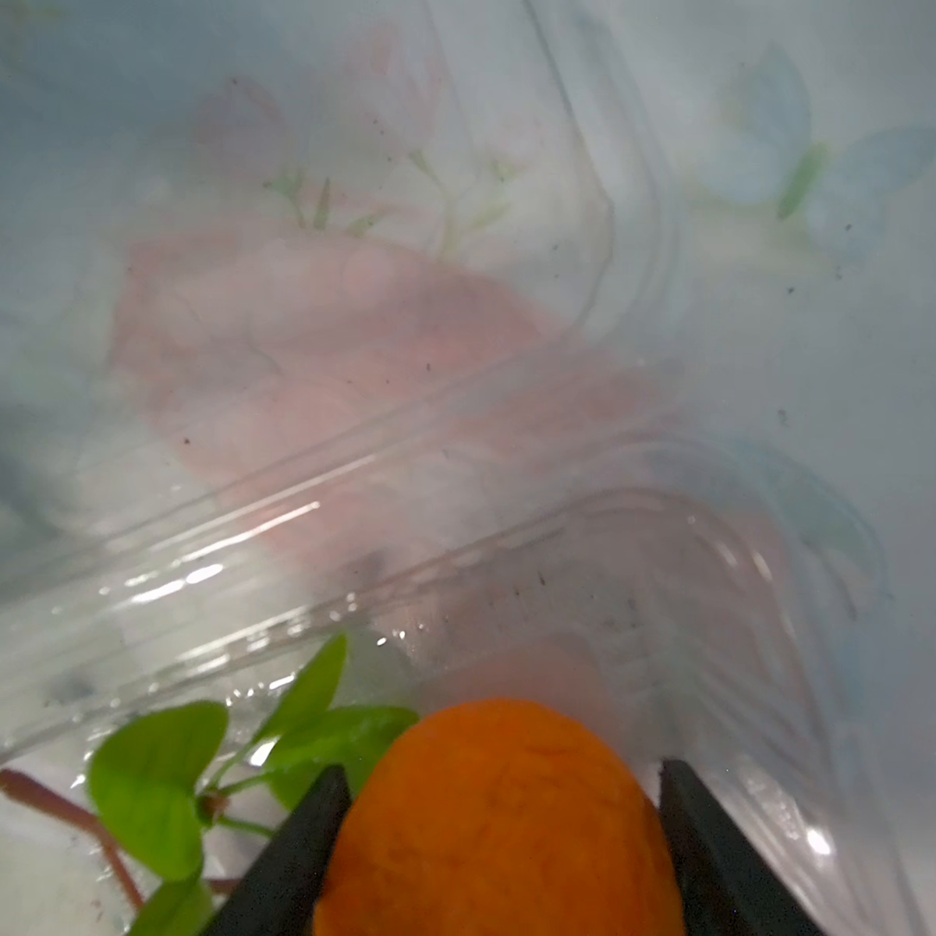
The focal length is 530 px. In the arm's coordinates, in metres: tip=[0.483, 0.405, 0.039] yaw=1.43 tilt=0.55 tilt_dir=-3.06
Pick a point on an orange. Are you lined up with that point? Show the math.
Orange: at (503, 830)
Spot straight below the gripper: (494, 784)
Gap right in the image ~ 0.004 m
Gap up in the image ~ 0.006 m, ignoring height (the point only appears below the landing spot because of the viewpoint)
Image right, in the arm's axes = (cos(yaw), sin(yaw)) = (cos(1.43), sin(1.43)) = (0.140, 0.990)
Image up, in the arm's axes = (-sin(yaw), cos(yaw)) = (-0.990, 0.140)
Move = gap right * image right + gap up * image up = 0.004 * (0.140, 0.990) + 0.006 * (-0.990, 0.140) = (-0.005, 0.005) m
New position = tip + move = (0.483, 0.405) + (-0.005, 0.005) = (0.478, 0.410) m
Distance to move = sqrt((-0.005)**2 + 0.005**2) = 0.007 m
Lined up (within 0.02 m)? 0.007 < 0.02, so yes
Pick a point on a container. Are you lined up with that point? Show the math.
Container: at (212, 326)
Spot straight below the gripper: (494, 784)
Gap right in the image ~ -0.071 m
Gap up in the image ~ 0.088 m
Image right, in the arm's axes = (cos(yaw), sin(yaw)) = (cos(1.43), sin(1.43)) = (0.140, 0.990)
Image up, in the arm's axes = (-sin(yaw), cos(yaw)) = (-0.990, 0.140)
Move = gap right * image right + gap up * image up = -0.071 * (0.140, 0.990) + 0.088 * (-0.990, 0.140) = (-0.097, -0.058) m
New position = tip + move = (0.483, 0.405) + (-0.097, -0.058) = (0.386, 0.347) m
Distance to move = sqrt((-0.097)**2 + (-0.058)**2) = 0.113 m
Lined up (within 0.02 m)? 0.113 >= 0.02, so no
